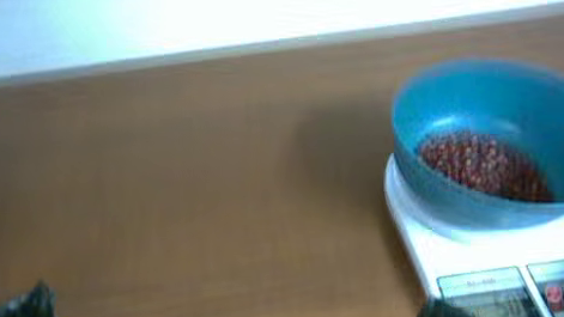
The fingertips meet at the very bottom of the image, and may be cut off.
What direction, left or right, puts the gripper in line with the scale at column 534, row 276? right
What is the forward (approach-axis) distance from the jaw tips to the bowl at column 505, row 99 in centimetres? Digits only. 29.1
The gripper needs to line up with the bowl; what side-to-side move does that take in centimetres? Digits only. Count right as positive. 25.0
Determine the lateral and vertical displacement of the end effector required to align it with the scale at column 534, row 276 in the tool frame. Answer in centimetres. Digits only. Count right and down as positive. 23.4, 13.4
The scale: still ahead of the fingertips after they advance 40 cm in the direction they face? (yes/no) no
